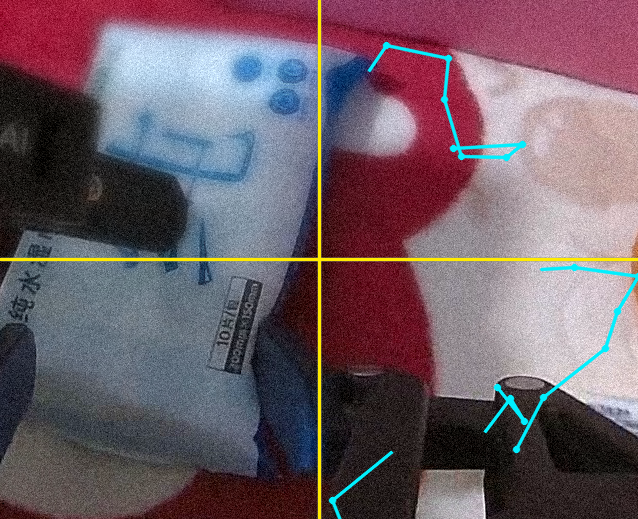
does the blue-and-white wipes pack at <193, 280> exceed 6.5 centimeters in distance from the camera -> yes
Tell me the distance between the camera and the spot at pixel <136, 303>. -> 14.4 centimeters
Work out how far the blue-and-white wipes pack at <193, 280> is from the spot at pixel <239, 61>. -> 6.5 centimeters
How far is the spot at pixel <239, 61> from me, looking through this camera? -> 18.1 centimeters
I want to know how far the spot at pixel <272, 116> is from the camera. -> 17.4 centimeters
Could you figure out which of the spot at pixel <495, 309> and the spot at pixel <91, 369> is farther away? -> the spot at pixel <495, 309>
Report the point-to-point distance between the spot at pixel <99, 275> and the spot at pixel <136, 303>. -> 1.1 centimeters
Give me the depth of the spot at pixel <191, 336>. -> 14.2 centimeters
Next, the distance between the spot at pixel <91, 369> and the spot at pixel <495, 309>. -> 10.0 centimeters
